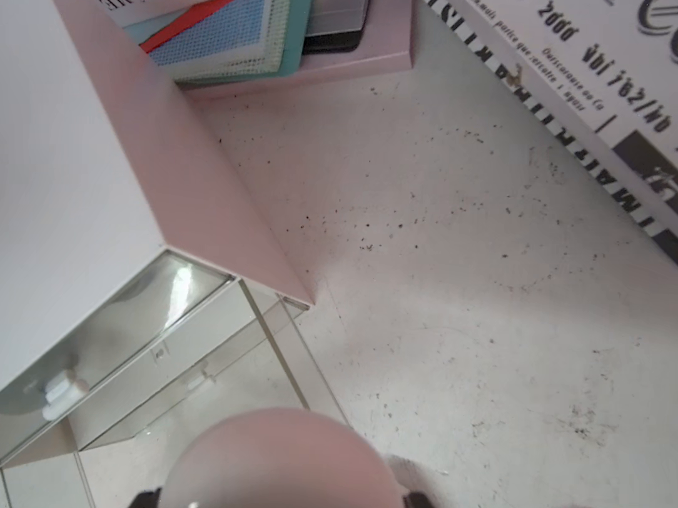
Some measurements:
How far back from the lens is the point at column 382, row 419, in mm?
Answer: 231 millimeters.
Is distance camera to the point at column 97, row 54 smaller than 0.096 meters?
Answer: no
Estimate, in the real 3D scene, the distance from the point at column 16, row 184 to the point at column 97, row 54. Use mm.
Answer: Best guess: 63 millimeters.
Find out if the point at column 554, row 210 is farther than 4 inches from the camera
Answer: yes
